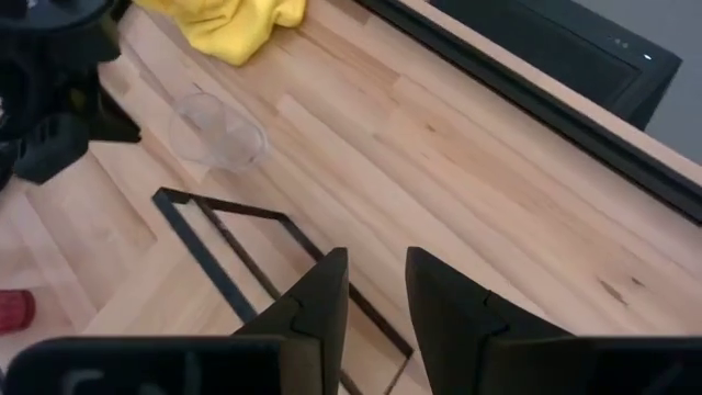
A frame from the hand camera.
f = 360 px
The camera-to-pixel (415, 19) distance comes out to 38.2 cm.
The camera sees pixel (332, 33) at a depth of 42.5 cm.
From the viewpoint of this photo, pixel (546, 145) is 33.5 cm away.
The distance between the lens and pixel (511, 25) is 70.4 cm.
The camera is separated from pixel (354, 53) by 41.2 cm.
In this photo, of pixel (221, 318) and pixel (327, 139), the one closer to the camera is pixel (221, 318).
